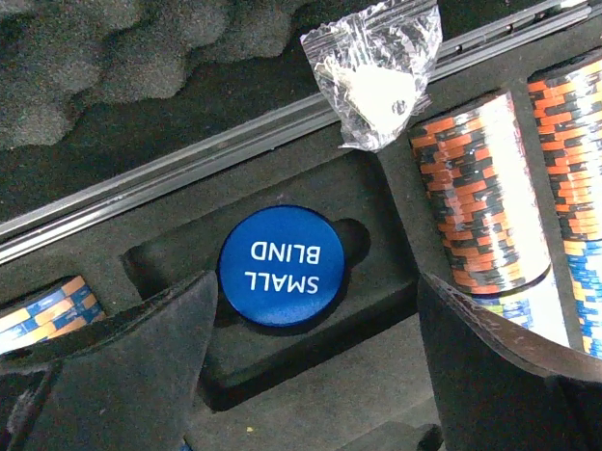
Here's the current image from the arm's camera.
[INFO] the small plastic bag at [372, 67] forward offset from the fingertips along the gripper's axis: 3.6 cm
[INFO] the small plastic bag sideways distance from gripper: right 1.8 cm
